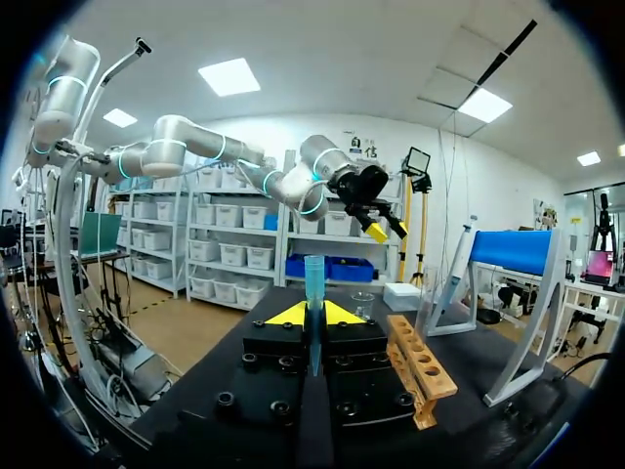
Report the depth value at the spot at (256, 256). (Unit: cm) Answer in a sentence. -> From where the picture was taken, the spot at (256, 256) is about 210.6 cm away.
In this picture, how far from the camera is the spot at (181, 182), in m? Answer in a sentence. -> The spot at (181, 182) has a depth from the camera of 2.112 m.
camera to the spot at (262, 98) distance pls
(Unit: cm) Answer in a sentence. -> From the viewpoint of this photo, the spot at (262, 98) is 223.9 cm away.
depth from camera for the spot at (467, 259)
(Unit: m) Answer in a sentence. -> In this image, the depth of the spot at (467, 259) is roughly 0.362 m.
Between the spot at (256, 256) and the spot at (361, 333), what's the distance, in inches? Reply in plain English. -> Straight-line distance, the spot at (256, 256) to the spot at (361, 333): 84.4 in.
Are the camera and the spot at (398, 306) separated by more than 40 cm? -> Yep.
